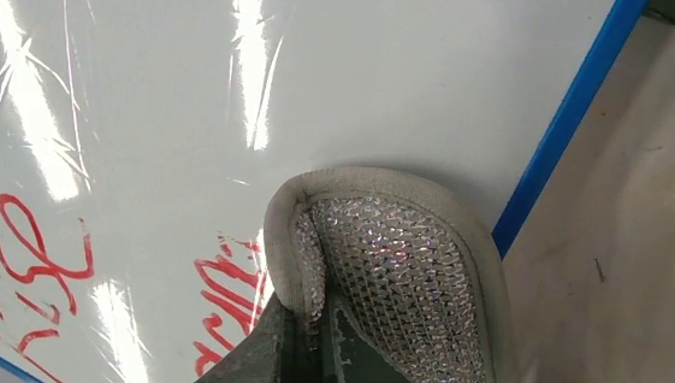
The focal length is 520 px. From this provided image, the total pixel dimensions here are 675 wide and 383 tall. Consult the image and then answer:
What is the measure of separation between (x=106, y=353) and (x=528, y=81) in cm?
18.4

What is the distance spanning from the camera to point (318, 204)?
0.434ft

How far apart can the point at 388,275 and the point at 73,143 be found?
0.382ft

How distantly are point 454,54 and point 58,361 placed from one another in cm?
20.5

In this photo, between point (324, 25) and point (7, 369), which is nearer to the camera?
point (324, 25)

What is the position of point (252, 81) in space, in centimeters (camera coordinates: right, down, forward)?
(-2.3, -3.0, 14.4)

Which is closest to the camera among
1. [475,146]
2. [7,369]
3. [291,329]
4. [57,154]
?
[291,329]

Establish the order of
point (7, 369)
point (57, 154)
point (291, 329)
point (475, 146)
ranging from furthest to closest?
point (7, 369) > point (57, 154) > point (475, 146) > point (291, 329)

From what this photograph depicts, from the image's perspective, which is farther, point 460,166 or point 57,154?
point 57,154

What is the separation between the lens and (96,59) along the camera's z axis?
0.159m

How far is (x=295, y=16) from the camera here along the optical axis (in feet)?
0.440

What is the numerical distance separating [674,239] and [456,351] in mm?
57

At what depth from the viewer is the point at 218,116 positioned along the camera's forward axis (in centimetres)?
15.0

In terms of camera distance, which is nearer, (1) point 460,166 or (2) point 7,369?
(1) point 460,166

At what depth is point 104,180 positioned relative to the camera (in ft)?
0.570

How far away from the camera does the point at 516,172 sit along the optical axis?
12.7 cm

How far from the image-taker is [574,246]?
145 millimetres

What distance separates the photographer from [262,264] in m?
0.161

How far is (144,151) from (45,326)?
0.106 m

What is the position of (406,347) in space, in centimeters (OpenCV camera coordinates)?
(1.7, 3.9, 12.8)

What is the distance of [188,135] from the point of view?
15.6cm

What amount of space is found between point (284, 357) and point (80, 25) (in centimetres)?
12.4

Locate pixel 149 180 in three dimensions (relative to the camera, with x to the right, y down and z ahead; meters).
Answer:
(-0.060, -0.004, 0.166)
